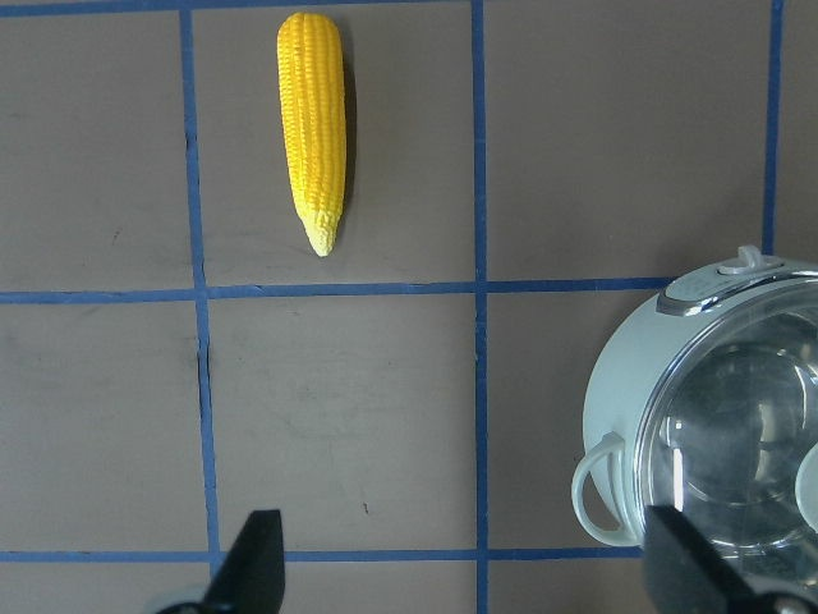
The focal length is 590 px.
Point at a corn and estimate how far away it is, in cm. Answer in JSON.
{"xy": [311, 64], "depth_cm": 43.9}
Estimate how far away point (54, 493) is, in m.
0.524
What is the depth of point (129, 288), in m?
0.505
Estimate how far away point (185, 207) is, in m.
0.497
